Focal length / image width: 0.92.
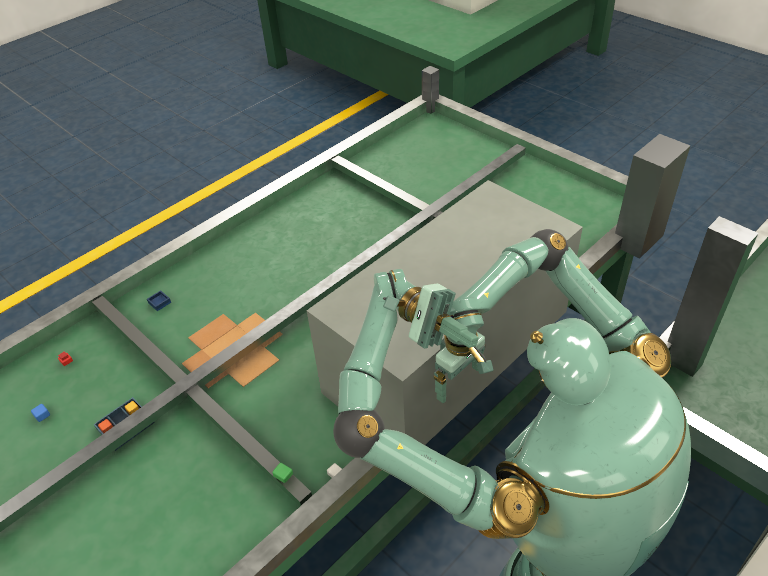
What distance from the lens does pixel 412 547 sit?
2.500m

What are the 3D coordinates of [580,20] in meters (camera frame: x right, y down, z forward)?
(1.323, -1.801, 4.757)

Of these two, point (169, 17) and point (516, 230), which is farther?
point (169, 17)

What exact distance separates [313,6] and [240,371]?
3071mm

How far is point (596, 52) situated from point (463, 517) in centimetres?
447.2

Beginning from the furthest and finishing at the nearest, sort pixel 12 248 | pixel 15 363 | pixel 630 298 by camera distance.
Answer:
pixel 12 248, pixel 630 298, pixel 15 363

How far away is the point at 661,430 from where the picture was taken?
1.291 meters

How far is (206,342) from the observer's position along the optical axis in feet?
6.854

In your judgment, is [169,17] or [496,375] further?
[169,17]

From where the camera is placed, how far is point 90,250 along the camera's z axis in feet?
12.272

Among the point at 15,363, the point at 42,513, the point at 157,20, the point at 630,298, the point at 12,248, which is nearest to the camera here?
the point at 42,513

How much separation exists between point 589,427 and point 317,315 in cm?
69.4

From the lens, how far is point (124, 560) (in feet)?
5.345

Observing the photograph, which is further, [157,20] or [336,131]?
[157,20]

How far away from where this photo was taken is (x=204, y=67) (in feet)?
16.894

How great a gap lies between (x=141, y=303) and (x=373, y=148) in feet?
3.580

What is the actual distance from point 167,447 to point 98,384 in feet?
1.067

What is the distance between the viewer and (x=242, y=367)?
2.015 m

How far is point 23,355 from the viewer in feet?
6.870

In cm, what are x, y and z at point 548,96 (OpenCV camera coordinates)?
(107.9, -125.6, 463.4)

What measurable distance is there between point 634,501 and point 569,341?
1.019ft

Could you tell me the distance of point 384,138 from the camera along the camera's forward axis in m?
2.831

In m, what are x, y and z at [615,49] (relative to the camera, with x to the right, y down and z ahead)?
(1.654, -1.704, 5.049)
